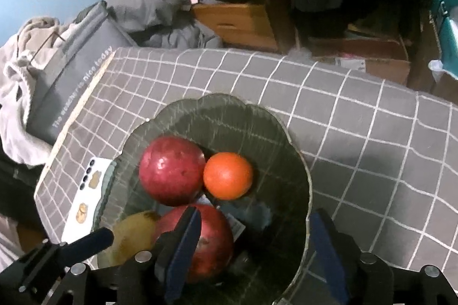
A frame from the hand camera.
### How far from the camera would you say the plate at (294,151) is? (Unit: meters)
0.173 m.

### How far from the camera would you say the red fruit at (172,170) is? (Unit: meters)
0.205 m.

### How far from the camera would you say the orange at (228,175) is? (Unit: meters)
0.199 m.

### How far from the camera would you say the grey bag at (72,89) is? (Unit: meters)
0.390 m.

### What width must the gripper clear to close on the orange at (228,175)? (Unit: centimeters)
4.7 cm.

